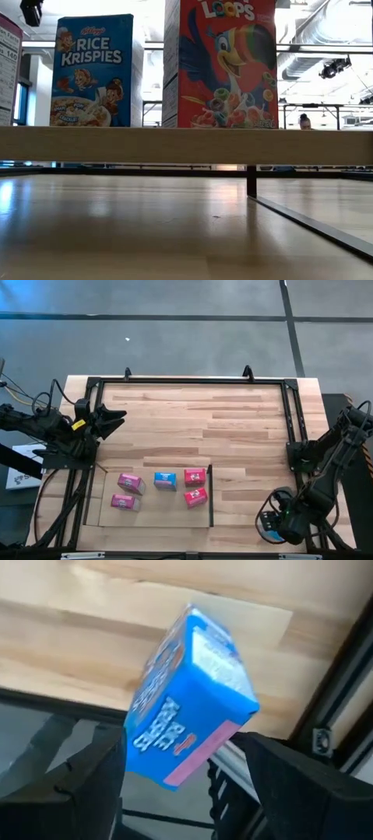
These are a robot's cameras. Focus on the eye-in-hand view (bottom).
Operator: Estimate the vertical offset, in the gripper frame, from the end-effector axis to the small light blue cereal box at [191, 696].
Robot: up 0.7 in
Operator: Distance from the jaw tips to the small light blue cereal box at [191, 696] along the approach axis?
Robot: roughly 0.3 in
